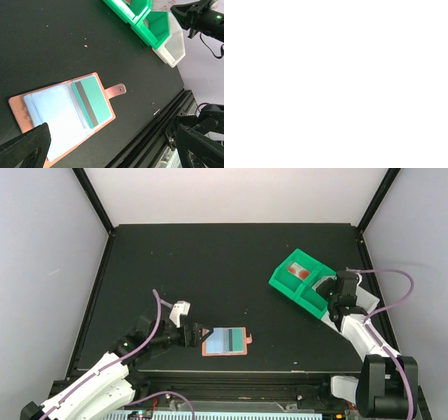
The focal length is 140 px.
the salmon-pink card holder at (105, 120) horizontal offset from tool tip: Left 1.5 centimetres.
the light blue card at (52, 109) horizontal offset from tool tip: Left 8.7 centimetres.
gripper approach offset of the salmon-pink card holder at (105, 120): 13.4 centimetres.
